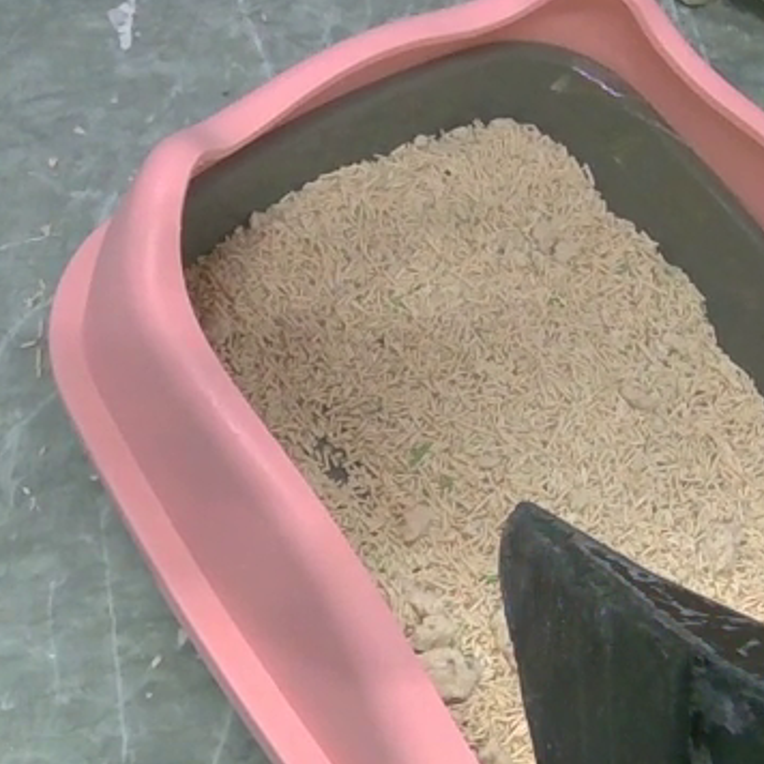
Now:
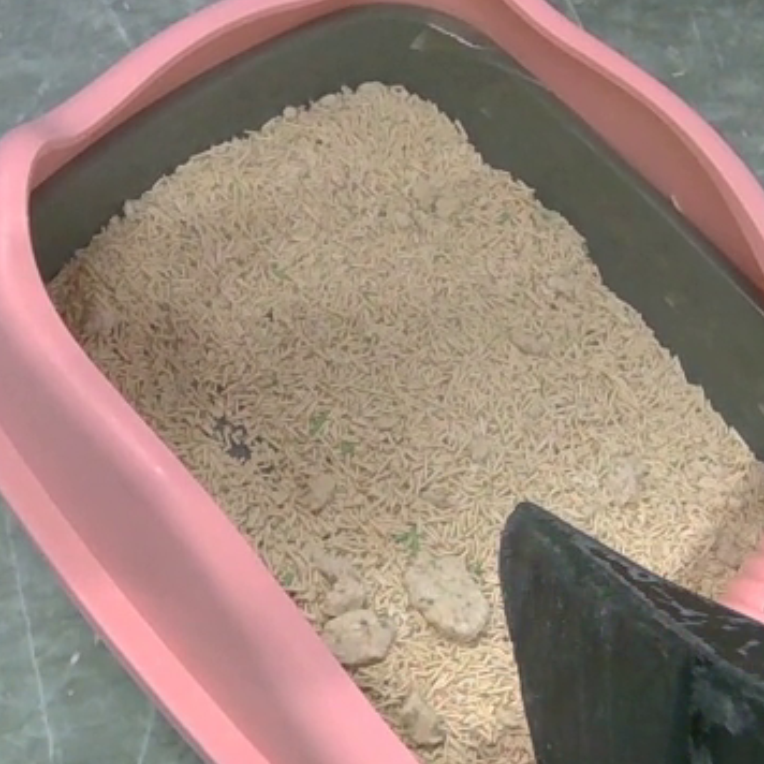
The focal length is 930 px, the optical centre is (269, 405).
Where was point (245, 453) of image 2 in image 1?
[343, 476]
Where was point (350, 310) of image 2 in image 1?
[462, 344]
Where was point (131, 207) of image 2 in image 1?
[257, 219]
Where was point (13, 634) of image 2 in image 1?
[99, 630]
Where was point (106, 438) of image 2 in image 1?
[237, 454]
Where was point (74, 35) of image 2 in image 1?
[209, 41]
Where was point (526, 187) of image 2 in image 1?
[650, 240]
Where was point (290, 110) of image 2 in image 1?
[422, 138]
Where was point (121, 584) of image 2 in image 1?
[223, 597]
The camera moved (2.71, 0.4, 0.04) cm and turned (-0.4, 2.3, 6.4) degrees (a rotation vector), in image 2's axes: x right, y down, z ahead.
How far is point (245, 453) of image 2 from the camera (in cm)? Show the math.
Match in image 1: (343, 476)
Lens distortion: small
With the camera's turn undone = (343, 476) rotated by (0.4, -2.3, -6.4) degrees = (313, 463)
Parallax in x = 313 - 245 = 68 px
Pixels from centre = 313 - 269 = 44 px
Depth = (focal length × move right - pixels from centre × move ahead) / parallax = (930 × 2.71 - 44 × 0.04) / 68 = (2520.3 - 1.76) / 68 = 2518.54 / 68 = 37.0 cm
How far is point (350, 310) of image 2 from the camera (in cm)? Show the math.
Match in image 1: (462, 344)
Lens distortion: small
With the camera's turn undone = (462, 344) rotated by (0.4, -2.3, -6.4) degrees = (415, 319)
Parallax in x = 415 - 350 = 65 px
Pixels from centre = 415 - 269 = 146 px
Depth = (focal length × move right - pixels from centre × move ahead) / parallax = (930 × 2.71 - 146 × 0.04) / 65 = (2520.3 - 5.84) / 65 = 2514.46 / 65 = 38.7 cm
